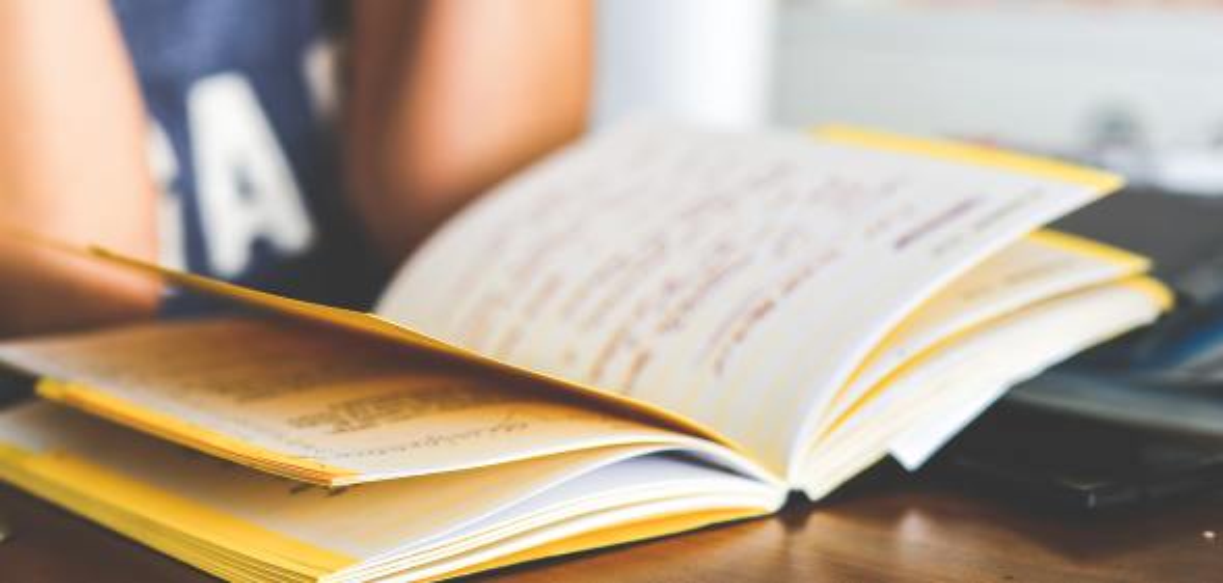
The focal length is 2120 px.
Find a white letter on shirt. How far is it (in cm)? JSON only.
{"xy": [241, 177], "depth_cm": 68.0}
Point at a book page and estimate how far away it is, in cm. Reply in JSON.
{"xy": [721, 264], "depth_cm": 53.7}
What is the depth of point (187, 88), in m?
0.66
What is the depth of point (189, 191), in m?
0.66
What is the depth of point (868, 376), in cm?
48.5
